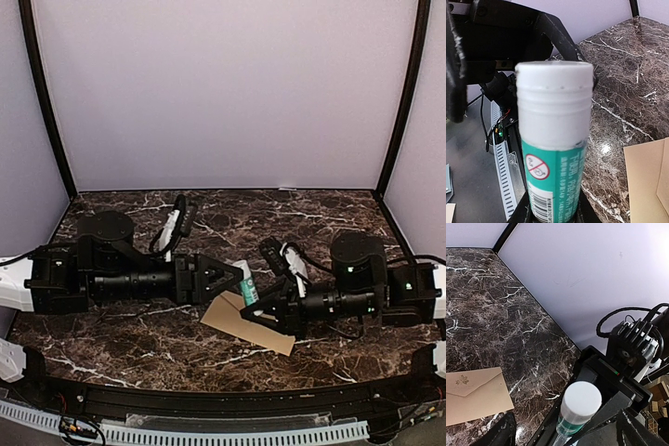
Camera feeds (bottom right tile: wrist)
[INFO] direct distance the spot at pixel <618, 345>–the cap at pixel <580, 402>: 0.054 metres
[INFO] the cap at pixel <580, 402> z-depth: 0.090 metres
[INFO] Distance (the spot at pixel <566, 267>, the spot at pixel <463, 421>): 0.661 metres
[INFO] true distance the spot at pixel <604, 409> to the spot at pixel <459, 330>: 0.381 metres
